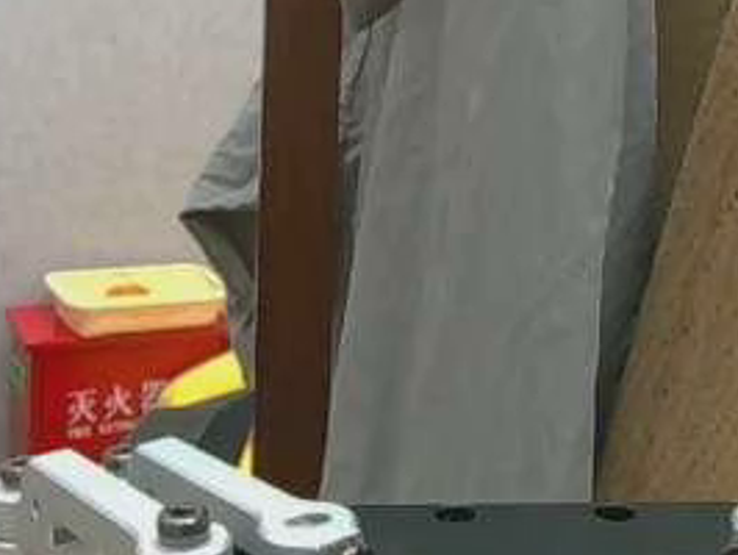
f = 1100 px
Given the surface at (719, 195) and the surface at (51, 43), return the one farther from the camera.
the surface at (51, 43)
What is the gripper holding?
Nothing that can be seen
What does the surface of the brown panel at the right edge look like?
It is a mottled brown with small dark specks, like cork or wood grain.
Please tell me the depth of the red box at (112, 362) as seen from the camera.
approximately 171 cm
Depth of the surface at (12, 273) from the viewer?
approximately 186 cm
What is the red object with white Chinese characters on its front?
A fire extinguisher box
